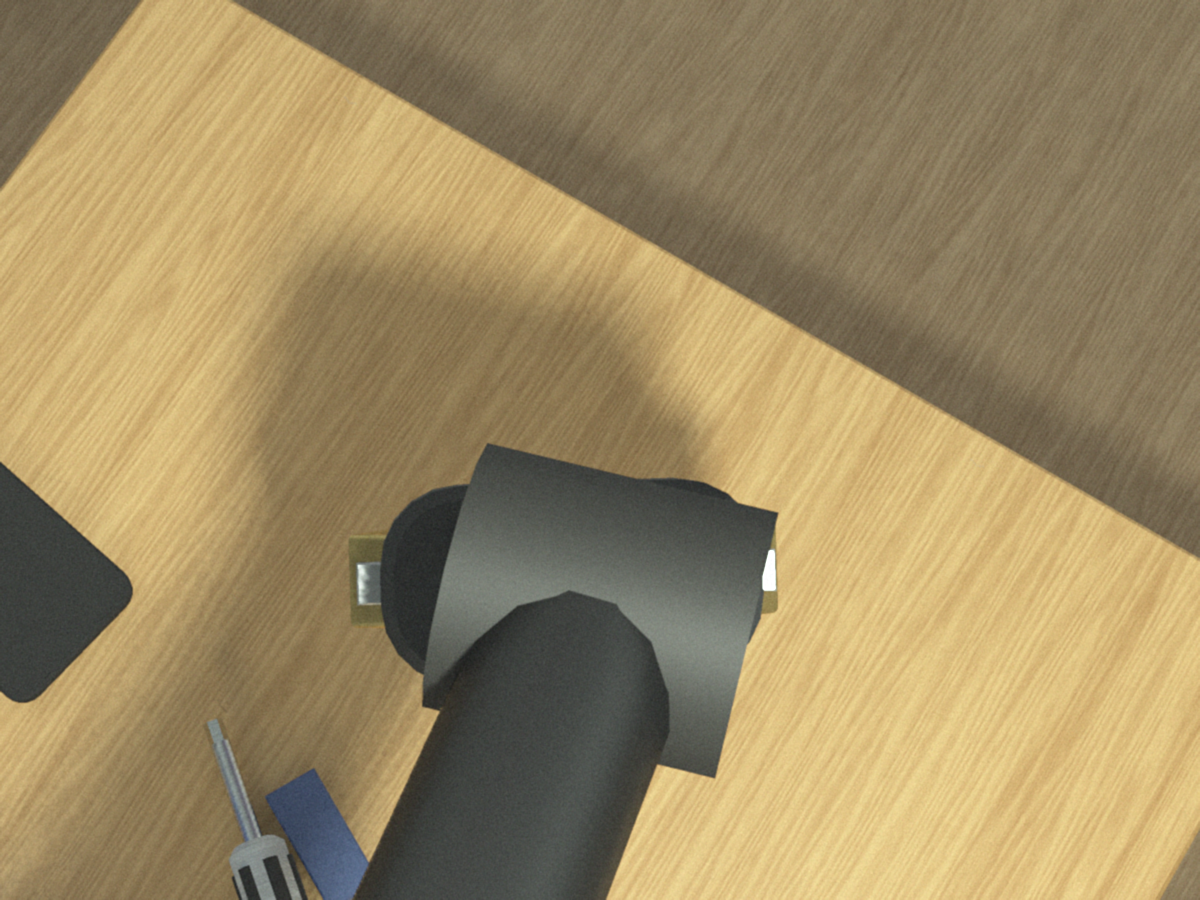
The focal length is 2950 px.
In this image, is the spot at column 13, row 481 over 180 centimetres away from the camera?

no

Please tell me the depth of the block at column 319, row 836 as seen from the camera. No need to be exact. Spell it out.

one hundred twenty-one centimetres

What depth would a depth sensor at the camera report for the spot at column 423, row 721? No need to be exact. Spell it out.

one hundred twenty-four centimetres

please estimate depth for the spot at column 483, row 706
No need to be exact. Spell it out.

sixty-three centimetres

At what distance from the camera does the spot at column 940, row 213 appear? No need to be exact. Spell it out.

two hundred thirty-five centimetres

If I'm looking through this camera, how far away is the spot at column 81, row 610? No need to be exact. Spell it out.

one hundred twenty-five centimetres

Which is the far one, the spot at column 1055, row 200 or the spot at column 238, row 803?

the spot at column 1055, row 200

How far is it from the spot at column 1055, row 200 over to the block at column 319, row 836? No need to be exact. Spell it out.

one hundred twenty-nine centimetres

